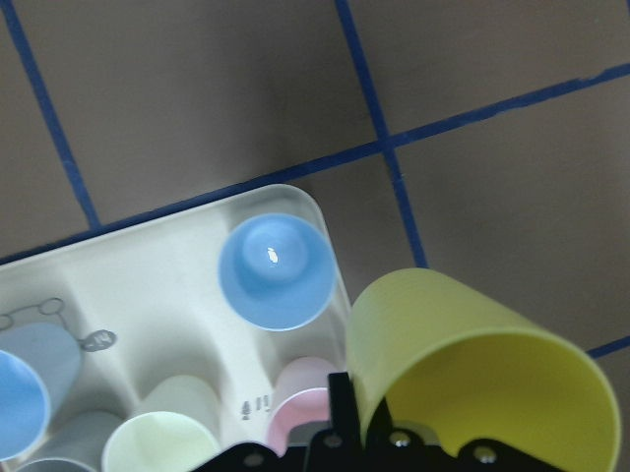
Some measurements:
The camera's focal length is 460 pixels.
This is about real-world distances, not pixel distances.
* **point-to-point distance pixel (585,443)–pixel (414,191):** 10in
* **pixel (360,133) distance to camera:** 14in
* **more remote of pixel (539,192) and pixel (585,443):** pixel (539,192)
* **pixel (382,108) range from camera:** 14in
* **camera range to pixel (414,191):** 15in
